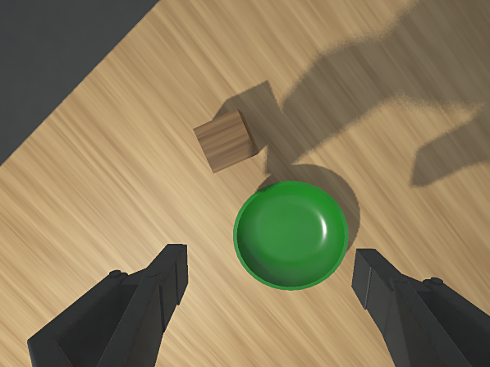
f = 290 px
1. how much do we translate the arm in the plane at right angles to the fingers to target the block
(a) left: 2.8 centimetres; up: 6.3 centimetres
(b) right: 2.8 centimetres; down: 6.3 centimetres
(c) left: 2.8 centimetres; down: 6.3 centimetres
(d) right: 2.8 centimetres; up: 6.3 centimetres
a
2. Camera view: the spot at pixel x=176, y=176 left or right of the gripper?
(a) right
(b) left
b
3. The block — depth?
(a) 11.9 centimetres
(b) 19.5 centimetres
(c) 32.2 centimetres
b
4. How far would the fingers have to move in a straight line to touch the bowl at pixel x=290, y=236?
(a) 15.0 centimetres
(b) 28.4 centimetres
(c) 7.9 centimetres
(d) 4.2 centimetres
c
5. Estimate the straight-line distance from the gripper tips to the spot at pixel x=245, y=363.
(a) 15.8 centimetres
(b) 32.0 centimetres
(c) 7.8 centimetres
a
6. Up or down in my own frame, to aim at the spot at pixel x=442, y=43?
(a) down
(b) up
b
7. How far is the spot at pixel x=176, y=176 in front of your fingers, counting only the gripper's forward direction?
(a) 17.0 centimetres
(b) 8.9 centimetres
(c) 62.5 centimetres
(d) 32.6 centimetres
b
